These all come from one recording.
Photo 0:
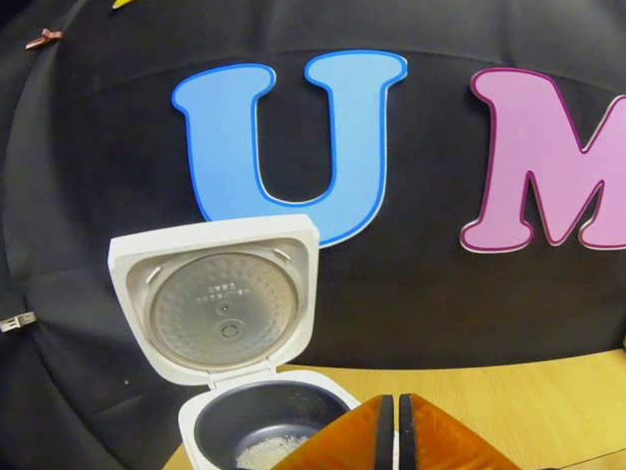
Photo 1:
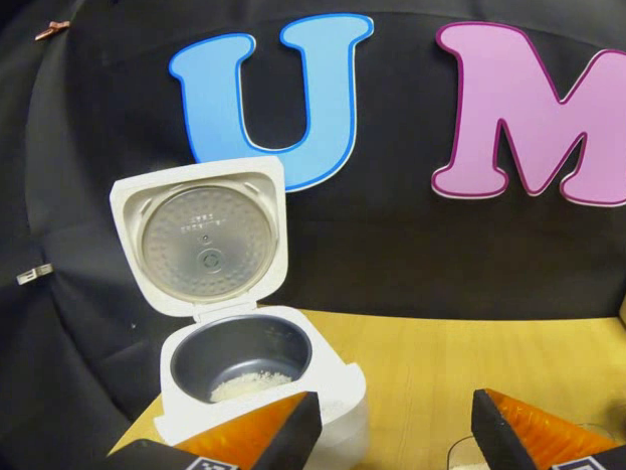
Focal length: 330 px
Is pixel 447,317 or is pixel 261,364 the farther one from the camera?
Farther: pixel 447,317
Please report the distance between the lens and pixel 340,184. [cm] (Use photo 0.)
Roughly 43.0 cm from the viewpoint.
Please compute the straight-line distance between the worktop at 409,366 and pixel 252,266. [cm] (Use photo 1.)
~33.9 cm
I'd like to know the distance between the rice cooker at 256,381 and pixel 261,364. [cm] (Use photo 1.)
roughly 4.1 cm
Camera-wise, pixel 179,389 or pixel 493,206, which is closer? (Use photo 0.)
Pixel 493,206, by the look of it.
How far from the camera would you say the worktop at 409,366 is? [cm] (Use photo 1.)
Close to 51.7 cm.
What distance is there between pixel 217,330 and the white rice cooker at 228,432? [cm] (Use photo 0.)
roughly 16.6 cm
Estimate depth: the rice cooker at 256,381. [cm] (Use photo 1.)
Roughly 47.2 cm.
